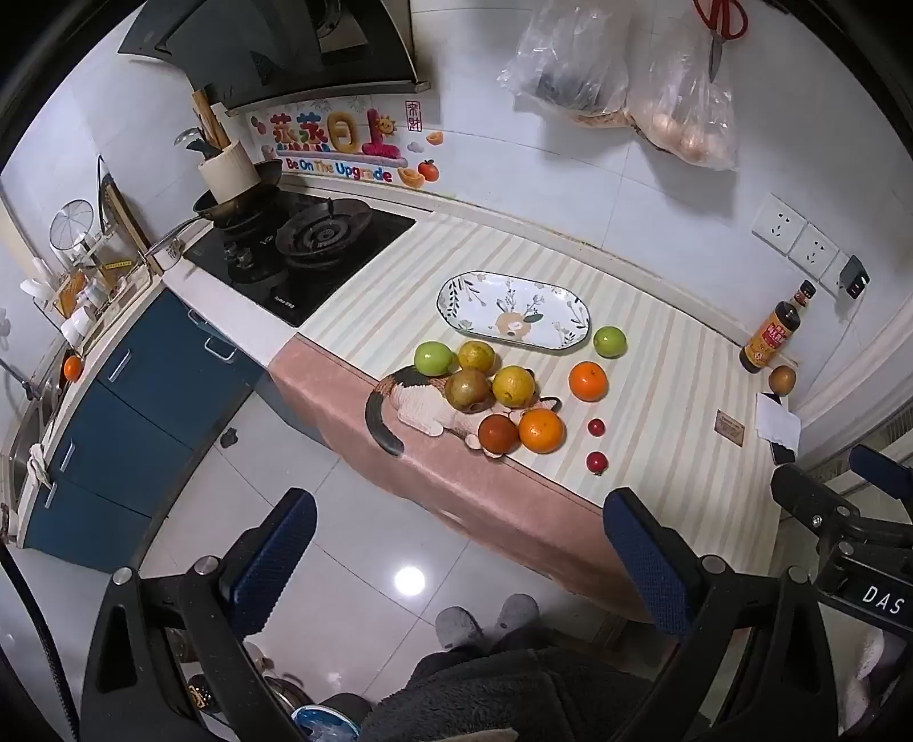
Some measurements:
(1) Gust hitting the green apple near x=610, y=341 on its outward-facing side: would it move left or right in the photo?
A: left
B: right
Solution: A
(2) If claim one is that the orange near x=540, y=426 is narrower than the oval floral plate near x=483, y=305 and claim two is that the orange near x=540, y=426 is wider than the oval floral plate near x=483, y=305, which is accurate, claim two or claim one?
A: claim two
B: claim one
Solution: B
